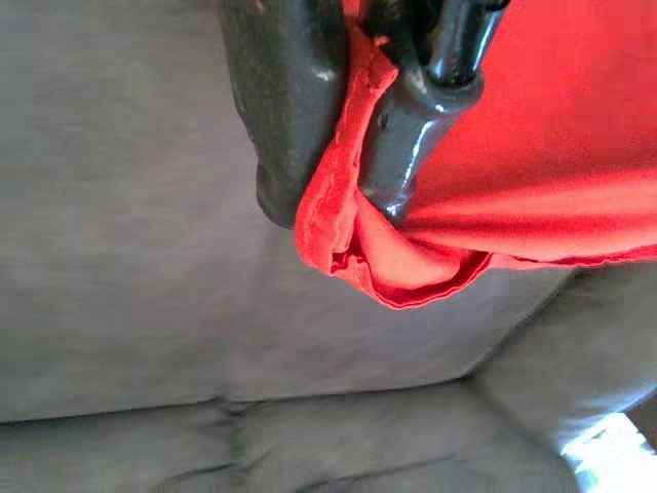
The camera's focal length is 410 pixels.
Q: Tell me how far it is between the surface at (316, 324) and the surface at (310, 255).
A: 464 mm
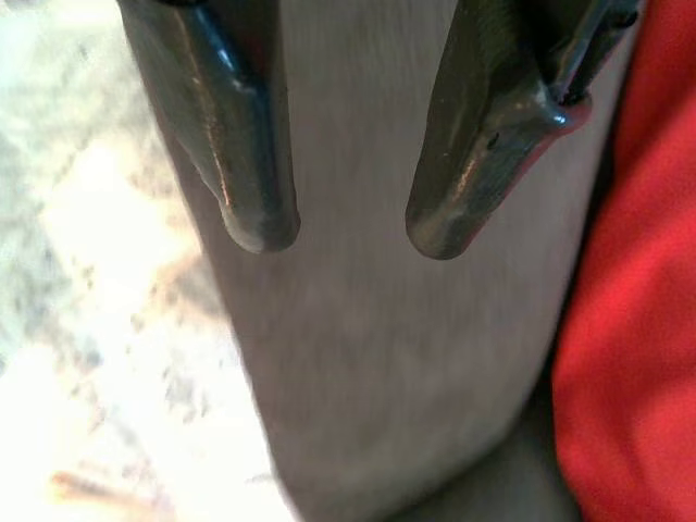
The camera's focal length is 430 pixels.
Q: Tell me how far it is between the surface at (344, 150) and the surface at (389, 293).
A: 91 mm
